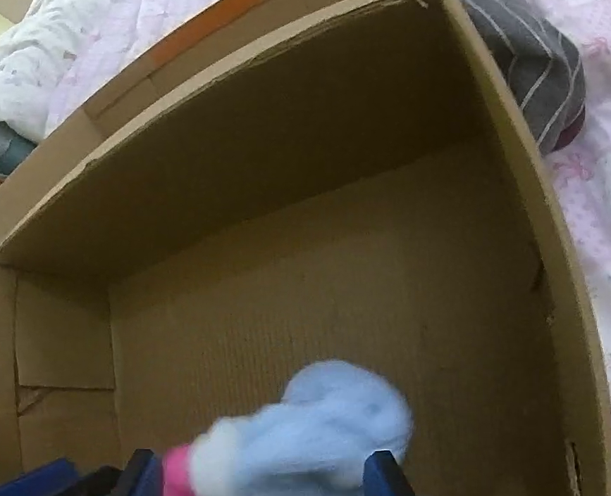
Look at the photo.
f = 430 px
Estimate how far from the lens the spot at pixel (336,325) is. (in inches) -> 8.4 in
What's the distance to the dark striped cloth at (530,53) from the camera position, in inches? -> 6.9 in
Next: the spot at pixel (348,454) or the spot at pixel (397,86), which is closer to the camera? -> The spot at pixel (348,454)
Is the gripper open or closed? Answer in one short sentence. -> The gripper is open, with its jaws apart.
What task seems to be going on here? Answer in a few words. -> Handling a soft item at a cardboard box
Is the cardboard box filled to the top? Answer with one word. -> No
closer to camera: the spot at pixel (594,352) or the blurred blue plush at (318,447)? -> The spot at pixel (594,352)
